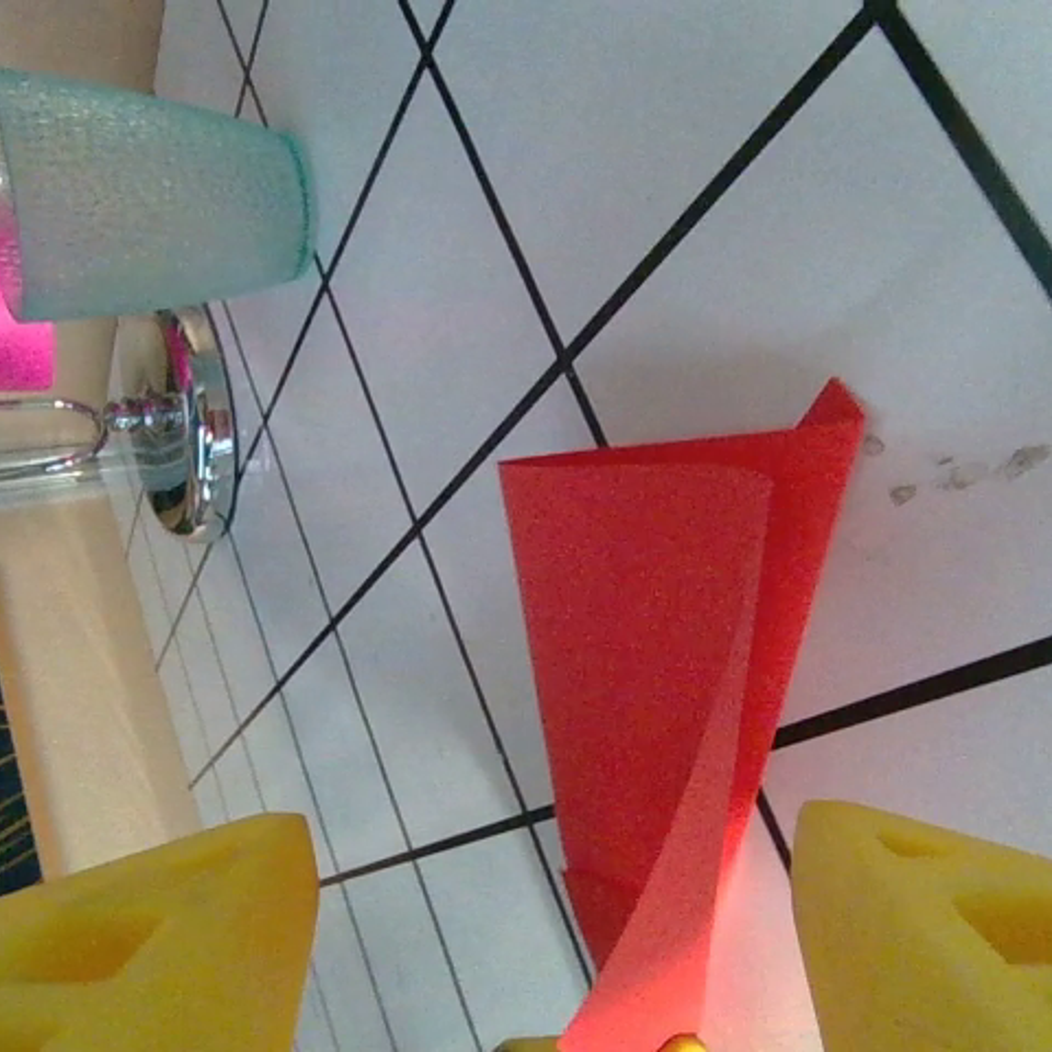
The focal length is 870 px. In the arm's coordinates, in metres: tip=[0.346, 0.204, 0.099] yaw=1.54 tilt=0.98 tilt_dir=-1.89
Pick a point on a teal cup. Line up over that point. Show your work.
Teal cup: at (139, 196)
Going straight down, the gripper lands at: (981, 670)
Error right in the image ≈ -0.233 m
Error up in the image ≈ 0.100 m
Image right, in the arm's axes = (cos(yaw), sin(yaw)) = (cos(1.54), sin(1.54)) = (0.031, 1.000)
Image up, in the arm's axes = (-sin(yaw), cos(yaw)) = (-1.000, 0.031)
Move = error right × image right + error up × image up = -0.233 × (0.031, 1.000) + 0.100 × (-1.000, 0.031) = (-0.107, -0.230) m
Goal = tip + move = (0.346, 0.204) + (-0.107, -0.230) = (0.239, -0.026) m
Length of the move = √((-0.107)² + (-0.230)²) = 0.254 m
Lined up already (within 0.02 m)? 0.254 ≥ 0.02, so no
